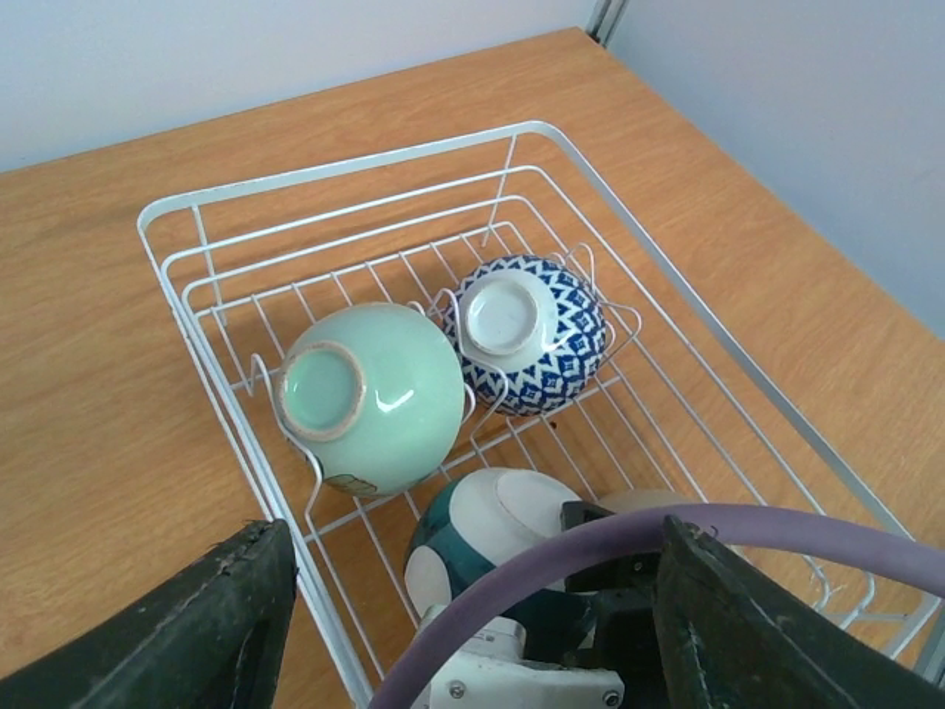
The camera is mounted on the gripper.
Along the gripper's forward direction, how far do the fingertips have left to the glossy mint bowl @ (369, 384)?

The axial distance from the jaws to the glossy mint bowl @ (369, 384) is 19.1cm.

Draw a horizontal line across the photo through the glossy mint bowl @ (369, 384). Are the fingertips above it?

Nope.

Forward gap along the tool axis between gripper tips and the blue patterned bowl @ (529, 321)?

Looking down the gripper's axis, the fingertips are behind the blue patterned bowl @ (529, 321) by 26.3cm.

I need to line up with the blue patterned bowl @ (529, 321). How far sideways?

Measured sideways from the fingers, the position of the blue patterned bowl @ (529, 321) is 3.3cm to the right.

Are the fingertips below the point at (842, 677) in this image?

Nope.

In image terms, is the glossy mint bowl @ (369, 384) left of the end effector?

Yep

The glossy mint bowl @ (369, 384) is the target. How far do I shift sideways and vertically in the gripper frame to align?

The sideways and vertical offset from the gripper's axis to the glossy mint bowl @ (369, 384) is 5.5cm to the left and 7.6cm down.

